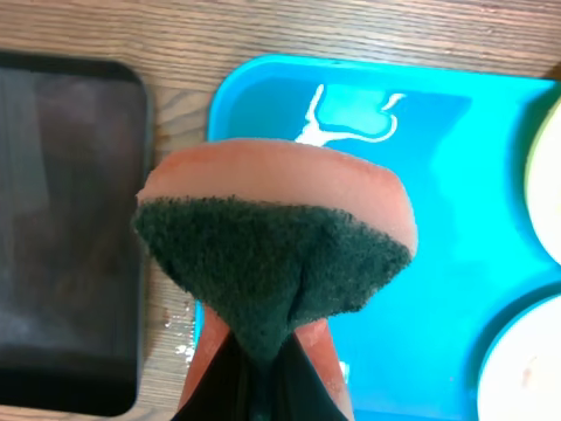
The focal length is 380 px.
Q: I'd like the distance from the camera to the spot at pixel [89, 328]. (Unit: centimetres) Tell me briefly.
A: Roughly 31.8cm from the viewpoint.
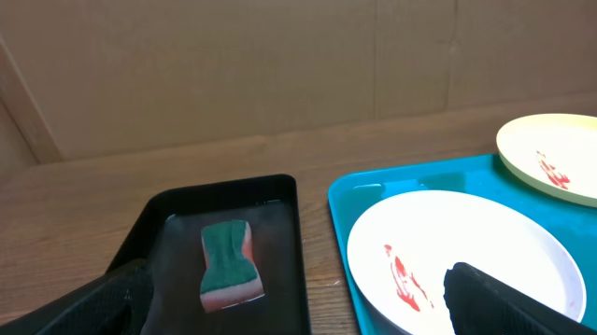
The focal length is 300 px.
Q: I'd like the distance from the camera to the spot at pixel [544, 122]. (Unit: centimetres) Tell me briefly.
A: Roughly 43.3cm from the viewpoint.
